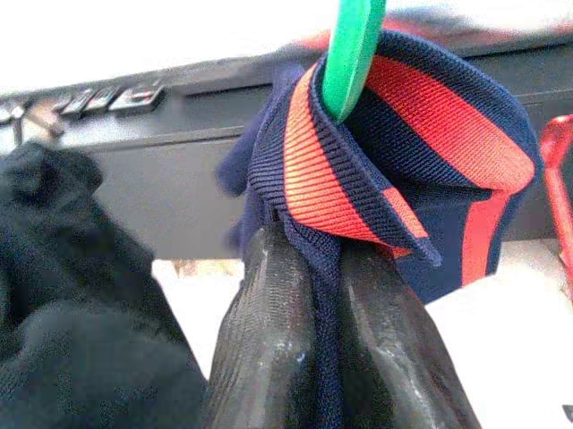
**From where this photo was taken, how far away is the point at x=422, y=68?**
Roughly 6.6cm

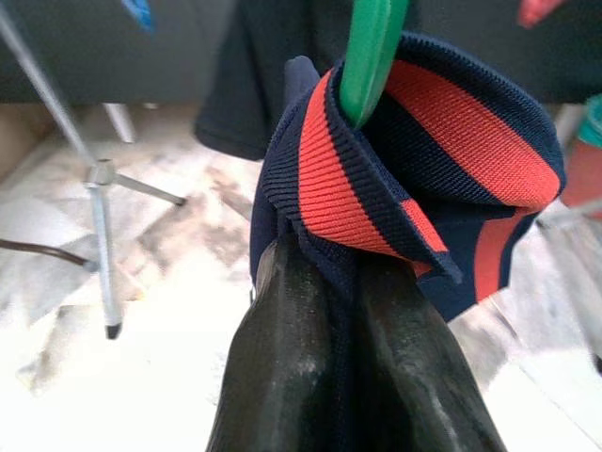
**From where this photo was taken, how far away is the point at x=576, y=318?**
Roughly 85.8cm

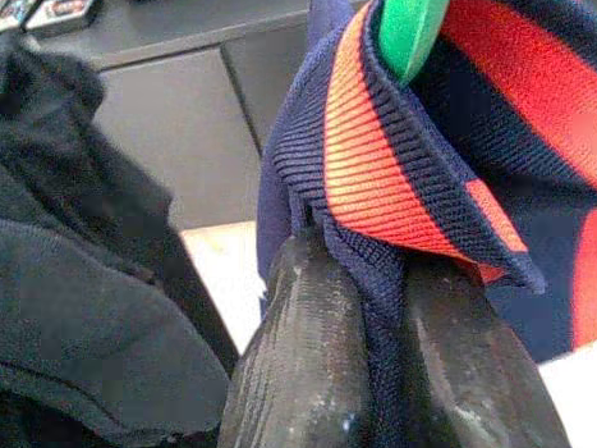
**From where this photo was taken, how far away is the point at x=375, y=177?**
Roughly 6.3cm

